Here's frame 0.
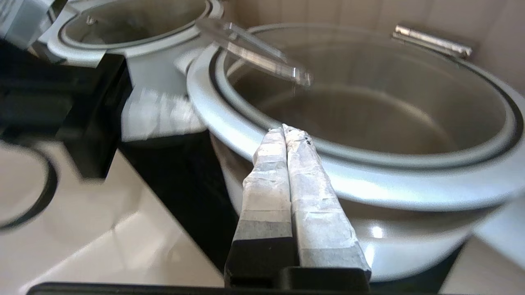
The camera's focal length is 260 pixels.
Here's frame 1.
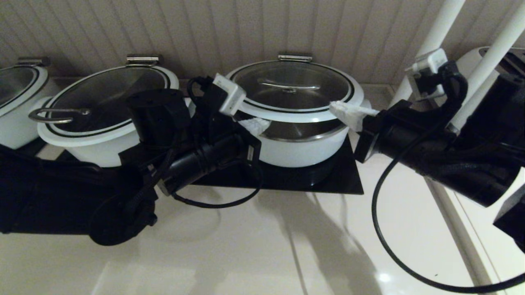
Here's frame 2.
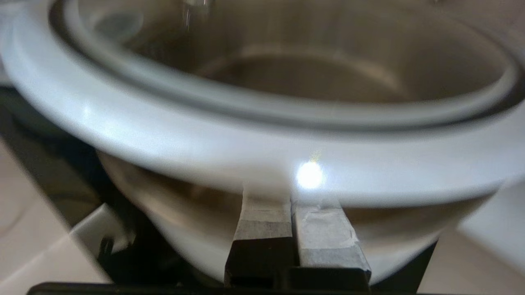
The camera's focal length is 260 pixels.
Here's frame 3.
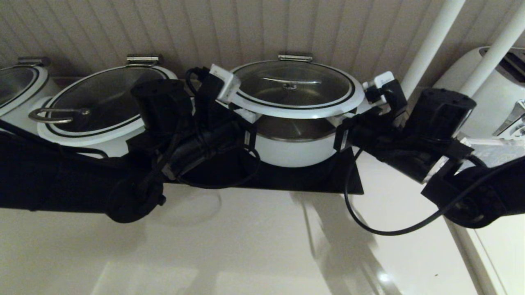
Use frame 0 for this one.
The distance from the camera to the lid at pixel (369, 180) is 15.7 centimeters.
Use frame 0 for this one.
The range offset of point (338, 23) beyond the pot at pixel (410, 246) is 28.2 centimeters.
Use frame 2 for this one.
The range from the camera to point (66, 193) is 27.0 centimeters.
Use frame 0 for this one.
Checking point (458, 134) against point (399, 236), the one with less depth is point (399, 236).
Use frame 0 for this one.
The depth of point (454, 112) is 30.1 centimeters.
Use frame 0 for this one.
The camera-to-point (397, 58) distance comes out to 35.9 centimeters.
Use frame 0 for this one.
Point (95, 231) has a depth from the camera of 32.2 centimeters.
